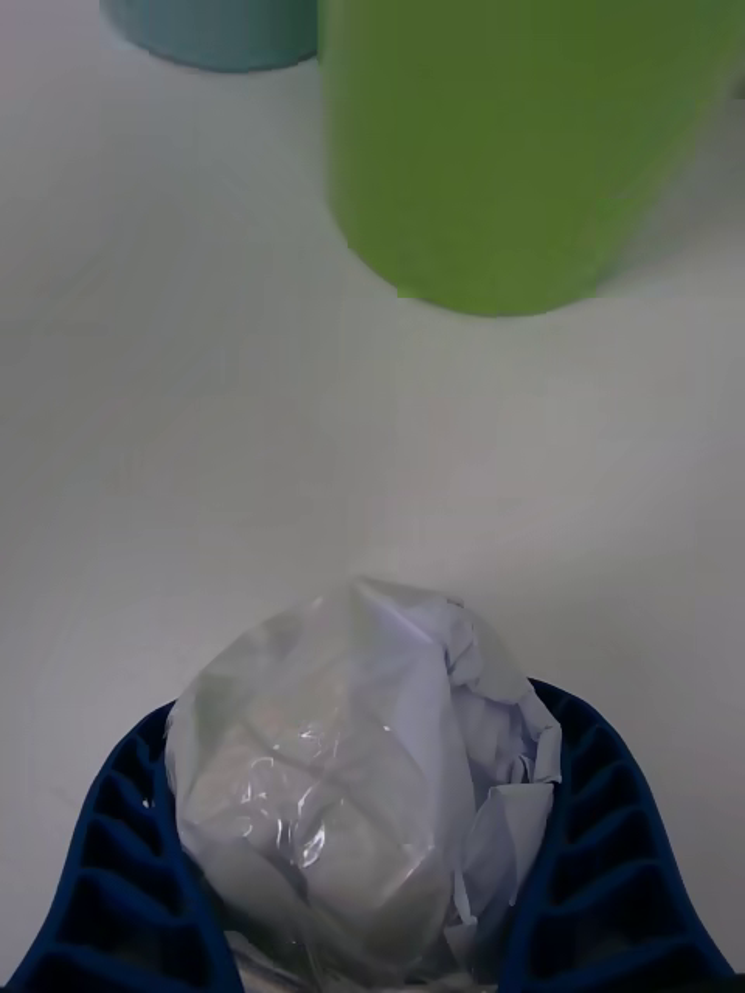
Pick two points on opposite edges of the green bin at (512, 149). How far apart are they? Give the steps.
True size ≈ 13.2 cm
Edges: (328, 158), (680, 158)
Size in pixels = 680 - 328 = 352 px
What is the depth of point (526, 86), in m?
0.17
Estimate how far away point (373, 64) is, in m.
0.18
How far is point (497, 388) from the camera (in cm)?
25.7
